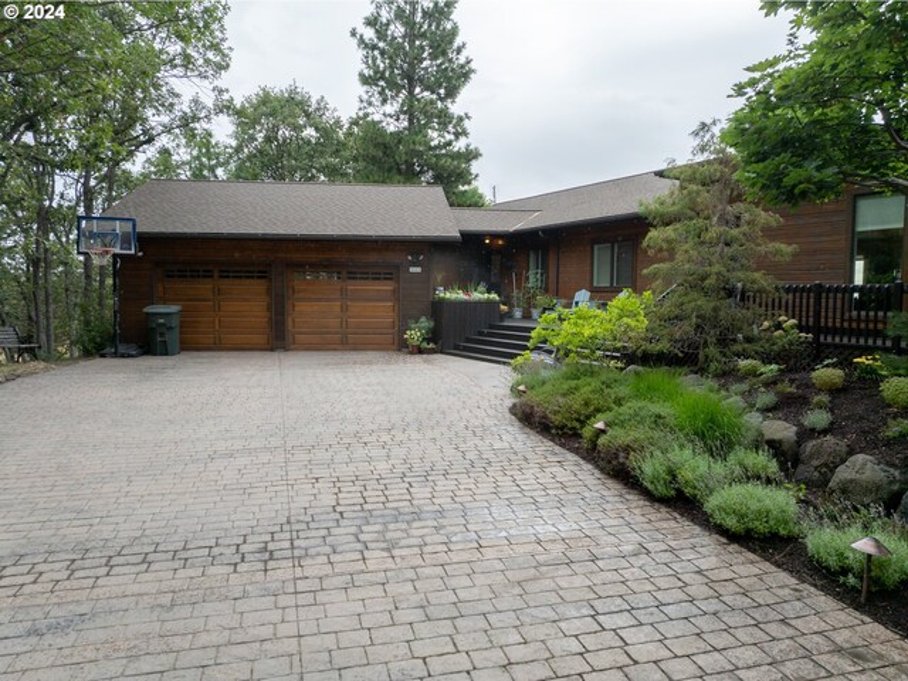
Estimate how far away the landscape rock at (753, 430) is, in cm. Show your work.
Edge pixels: (753, 411), (753, 445)
Real size ≈ 28.8 cm
Apparent size = 445 - 411 = 34 px
Focal length ≈ 570 px
Distance = focal length * real size / apparent size = 570 * 28.8 / 34 = 482.8 cm
